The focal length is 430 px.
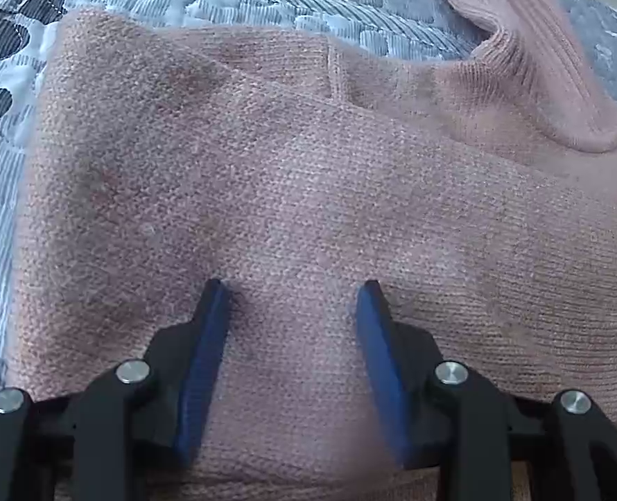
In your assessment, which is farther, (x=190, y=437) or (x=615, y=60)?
(x=615, y=60)

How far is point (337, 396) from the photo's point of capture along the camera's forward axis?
11.1 centimetres

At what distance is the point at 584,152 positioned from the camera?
0.709 ft

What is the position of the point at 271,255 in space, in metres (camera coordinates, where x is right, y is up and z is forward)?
(-0.011, -0.001, 0.124)

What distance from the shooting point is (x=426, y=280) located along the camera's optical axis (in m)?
0.134

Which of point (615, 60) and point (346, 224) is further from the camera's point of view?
point (615, 60)

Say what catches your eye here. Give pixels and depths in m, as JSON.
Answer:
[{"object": "plain pink knit sweater", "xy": [290, 179], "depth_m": 0.133}]

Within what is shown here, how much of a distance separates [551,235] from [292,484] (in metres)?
0.139

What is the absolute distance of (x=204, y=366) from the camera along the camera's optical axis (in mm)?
89

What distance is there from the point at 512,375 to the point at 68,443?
131 millimetres

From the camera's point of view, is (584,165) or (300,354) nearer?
(300,354)

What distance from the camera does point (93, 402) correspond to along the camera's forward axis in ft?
0.223

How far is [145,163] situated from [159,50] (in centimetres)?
4.2

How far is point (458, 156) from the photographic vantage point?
0.161 m

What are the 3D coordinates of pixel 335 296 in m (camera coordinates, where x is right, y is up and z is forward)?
(0.008, -0.014, 0.124)

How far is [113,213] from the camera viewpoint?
106 mm

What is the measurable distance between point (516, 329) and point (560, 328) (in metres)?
0.026

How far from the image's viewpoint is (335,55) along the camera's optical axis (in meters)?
0.165
